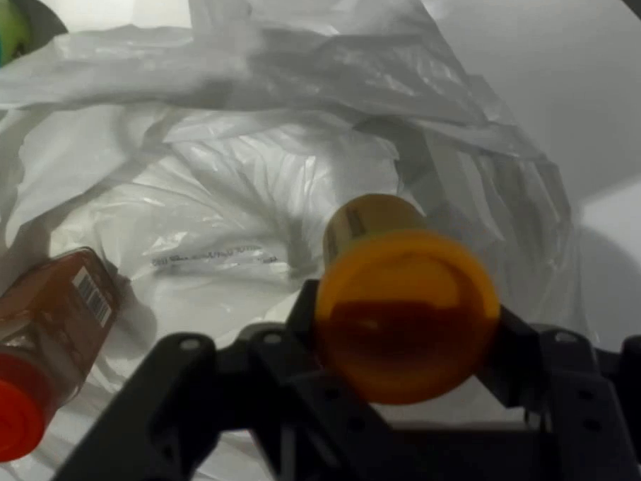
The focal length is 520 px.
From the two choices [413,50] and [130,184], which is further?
[130,184]

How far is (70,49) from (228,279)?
0.462ft

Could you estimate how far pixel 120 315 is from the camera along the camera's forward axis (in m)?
0.289

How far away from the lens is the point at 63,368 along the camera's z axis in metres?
0.212

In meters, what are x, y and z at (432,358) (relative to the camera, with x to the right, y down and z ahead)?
(0.031, 0.033, 0.146)

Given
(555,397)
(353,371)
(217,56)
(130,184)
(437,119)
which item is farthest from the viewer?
(130,184)

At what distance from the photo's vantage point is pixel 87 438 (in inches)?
3.49

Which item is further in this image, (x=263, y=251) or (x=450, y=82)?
(x=263, y=251)

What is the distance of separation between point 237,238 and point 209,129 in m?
0.066

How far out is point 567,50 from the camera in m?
0.262

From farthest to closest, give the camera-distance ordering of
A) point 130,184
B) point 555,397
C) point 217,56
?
point 130,184
point 217,56
point 555,397

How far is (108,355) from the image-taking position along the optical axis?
11.73 inches

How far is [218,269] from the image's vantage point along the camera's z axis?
0.282 meters

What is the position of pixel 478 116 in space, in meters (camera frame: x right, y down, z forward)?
(0.059, -0.047, 0.198)

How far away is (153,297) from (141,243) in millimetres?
33

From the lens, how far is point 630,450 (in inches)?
3.29

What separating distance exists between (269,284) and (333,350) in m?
0.150

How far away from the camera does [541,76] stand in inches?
10.49

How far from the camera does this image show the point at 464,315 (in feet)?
0.474

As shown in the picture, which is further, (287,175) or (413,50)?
(287,175)

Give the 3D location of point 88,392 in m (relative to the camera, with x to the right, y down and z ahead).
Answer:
(-0.131, 0.086, 0.287)

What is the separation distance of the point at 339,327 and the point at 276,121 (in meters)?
0.132

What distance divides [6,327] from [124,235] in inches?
3.11
